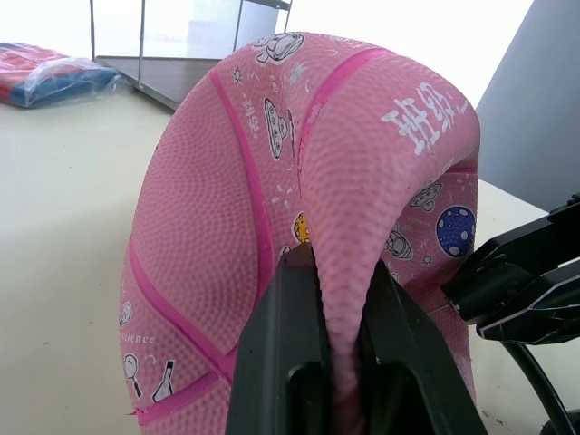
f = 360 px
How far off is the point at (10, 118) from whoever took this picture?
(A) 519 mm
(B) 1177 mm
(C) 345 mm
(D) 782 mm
(C)
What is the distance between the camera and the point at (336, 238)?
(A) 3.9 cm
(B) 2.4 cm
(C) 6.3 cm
(C)
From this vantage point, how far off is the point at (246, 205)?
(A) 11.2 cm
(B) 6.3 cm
(A)
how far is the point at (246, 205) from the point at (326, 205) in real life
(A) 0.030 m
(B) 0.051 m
(B)
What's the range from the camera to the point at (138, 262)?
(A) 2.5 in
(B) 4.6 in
(B)
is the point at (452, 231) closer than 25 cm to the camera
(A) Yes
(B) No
(A)
